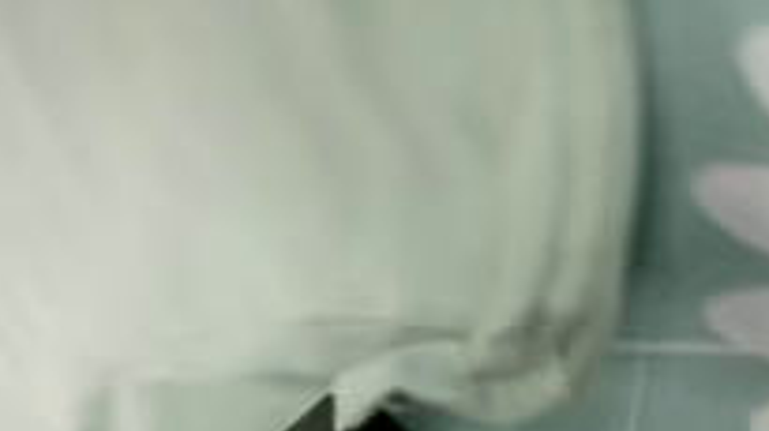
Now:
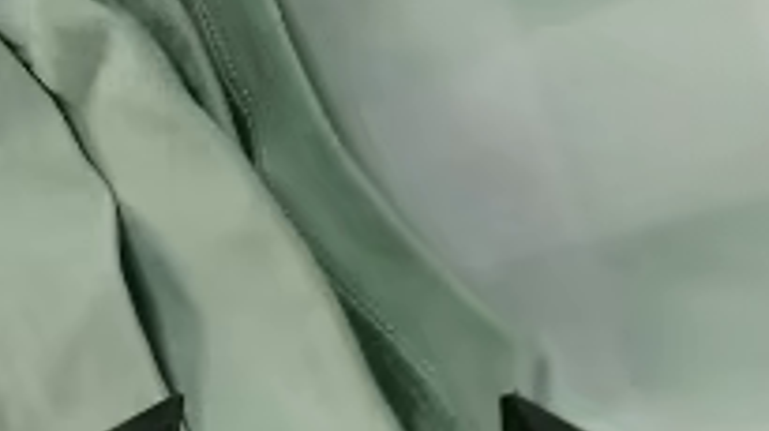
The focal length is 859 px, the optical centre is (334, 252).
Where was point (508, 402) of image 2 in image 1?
on the gripper
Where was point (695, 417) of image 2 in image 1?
out of view
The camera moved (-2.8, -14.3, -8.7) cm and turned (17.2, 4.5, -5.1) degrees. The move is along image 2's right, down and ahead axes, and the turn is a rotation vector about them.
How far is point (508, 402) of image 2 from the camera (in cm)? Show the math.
Match in image 1: it moves with the camera, so can't triangulate
Depth: about 19.2 cm
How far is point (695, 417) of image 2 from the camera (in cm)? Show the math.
Match in image 1: out of view, so can't triangulate
Depth: about 16.8 cm
